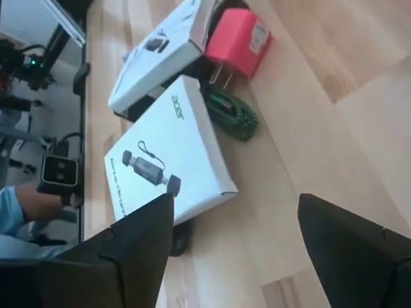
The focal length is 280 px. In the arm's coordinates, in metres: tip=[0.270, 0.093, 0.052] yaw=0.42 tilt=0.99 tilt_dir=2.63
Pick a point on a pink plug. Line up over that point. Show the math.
Pink plug: pixel (237, 41)
Spot straight below the gripper: (314, 223)
Gap right in the picture ≈ -0.024 m
Gap up in the picture ≈ 0.125 m
Picture right, in the arm's axes = (cos(yaw), sin(yaw)) = (cos(0.42), sin(0.42)) = (0.913, 0.408)
Picture up, in the arm's axes = (-sin(yaw), cos(yaw)) = (-0.408, 0.913)
Move = gap right × picture right + gap up × picture up = -0.024 × (0.913, 0.408) + 0.125 × (-0.408, 0.913) = (-0.073, 0.104) m
Goal = tip + move = (0.270, 0.093) + (-0.073, 0.104) = (0.197, 0.197) m
Distance to move = √((-0.073)² + 0.104²) = 0.127 m
Lined up to begin with (within 0.02 m)? 0.127 ≥ 0.02, so no
